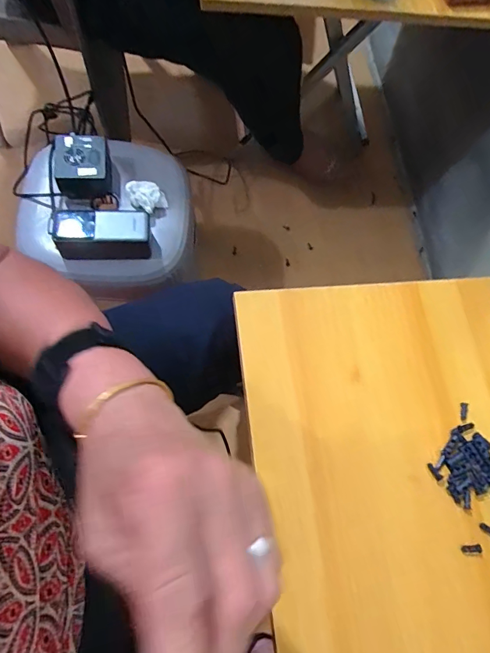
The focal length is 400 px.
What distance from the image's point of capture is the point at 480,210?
0.83 m

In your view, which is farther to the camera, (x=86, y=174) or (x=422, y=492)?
(x=86, y=174)

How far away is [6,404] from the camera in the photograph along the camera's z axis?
25.0 cm

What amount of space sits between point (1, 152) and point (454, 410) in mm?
995

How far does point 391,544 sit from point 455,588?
6.0 centimetres

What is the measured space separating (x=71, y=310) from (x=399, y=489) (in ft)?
1.02

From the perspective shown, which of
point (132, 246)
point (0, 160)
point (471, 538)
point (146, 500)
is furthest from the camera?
point (0, 160)

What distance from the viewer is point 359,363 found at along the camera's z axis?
1.262 feet

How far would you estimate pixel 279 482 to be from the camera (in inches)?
13.62

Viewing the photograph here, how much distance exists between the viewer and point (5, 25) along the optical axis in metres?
0.62

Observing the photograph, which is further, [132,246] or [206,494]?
[132,246]

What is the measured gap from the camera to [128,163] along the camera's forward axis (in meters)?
0.64

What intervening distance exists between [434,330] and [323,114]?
91.4 centimetres

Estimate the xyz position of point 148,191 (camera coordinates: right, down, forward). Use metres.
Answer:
(-0.141, -0.198, 0.592)

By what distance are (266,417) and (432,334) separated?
0.19 m

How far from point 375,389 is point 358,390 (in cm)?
1.7

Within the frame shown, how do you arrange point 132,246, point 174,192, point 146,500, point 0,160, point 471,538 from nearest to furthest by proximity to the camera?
point 146,500, point 471,538, point 132,246, point 174,192, point 0,160

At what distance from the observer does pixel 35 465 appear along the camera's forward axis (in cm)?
25.1

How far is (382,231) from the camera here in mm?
994

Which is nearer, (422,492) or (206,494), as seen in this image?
(206,494)

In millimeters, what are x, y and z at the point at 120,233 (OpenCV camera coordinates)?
(-167, -124, 543)

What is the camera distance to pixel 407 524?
1.154ft

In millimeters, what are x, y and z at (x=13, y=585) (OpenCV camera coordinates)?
(-121, 135, 212)
